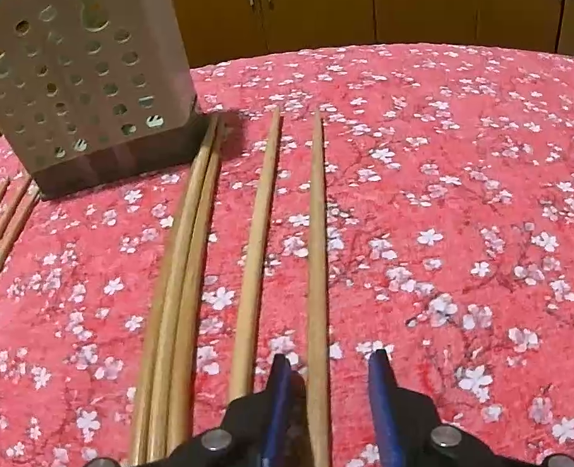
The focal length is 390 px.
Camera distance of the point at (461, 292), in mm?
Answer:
Roughly 137 millimeters.
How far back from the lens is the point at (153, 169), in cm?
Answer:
About 23.3 centimeters.
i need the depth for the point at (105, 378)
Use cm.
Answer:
The camera is 13.7 centimeters from the point at (105, 378).
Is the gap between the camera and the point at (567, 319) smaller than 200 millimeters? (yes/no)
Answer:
yes
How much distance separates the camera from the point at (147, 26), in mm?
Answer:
Its depth is about 169 millimeters.
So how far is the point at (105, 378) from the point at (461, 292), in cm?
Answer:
Somewhere around 14.6 centimeters.
